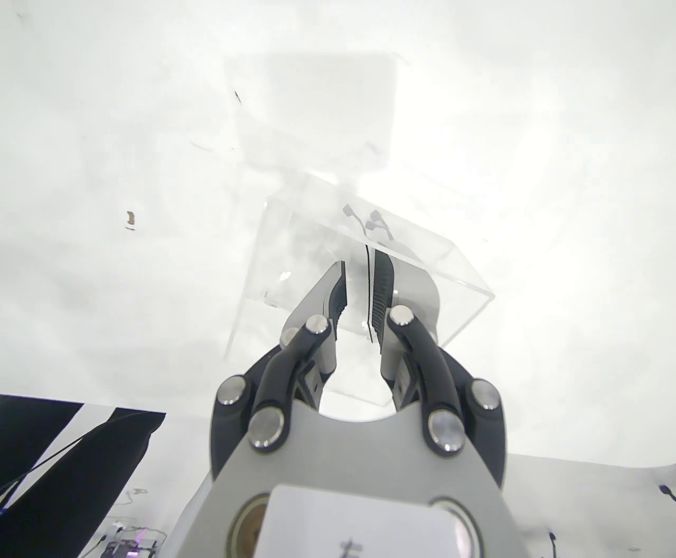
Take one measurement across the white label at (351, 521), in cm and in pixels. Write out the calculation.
True span ≈ 3.6 cm
Edges: (263, 521), (454, 521)
Span in pixels = 454 - 263 = 191 px
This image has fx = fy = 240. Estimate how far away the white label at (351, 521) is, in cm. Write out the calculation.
Distance from the camera = focal length × true span / span in pixels = 240 × 3.6 / 191 = 4.5 cm
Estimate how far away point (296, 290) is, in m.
0.151
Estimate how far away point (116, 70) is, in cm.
9.5
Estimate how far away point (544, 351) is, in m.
0.174
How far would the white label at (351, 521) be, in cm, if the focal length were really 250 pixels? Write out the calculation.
Distance from the camera = focal length × true span / span in pixels = 250 × 3.6 / 191 = 4.7 cm
